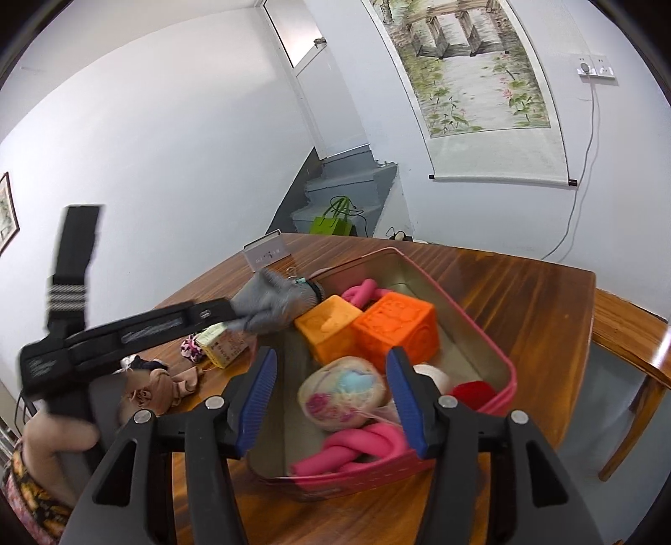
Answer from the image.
Find which of the pastel ball at pixel (342, 394) and the point at (215, 173) lies farther from the camera. -> The point at (215, 173).
Let me know the depth of the point at (426, 347). -> 205 millimeters.
From this vantage point, how far off is the point at (373, 196)? -> 1461 millimeters.
Estimate depth: the point at (399, 167). -> 1400 millimeters.
In this picture, how far from the camera is the point at (289, 245)? -> 714 millimeters.
Compute the depth of the point at (427, 92) in camera coordinates. -> 904 millimeters.
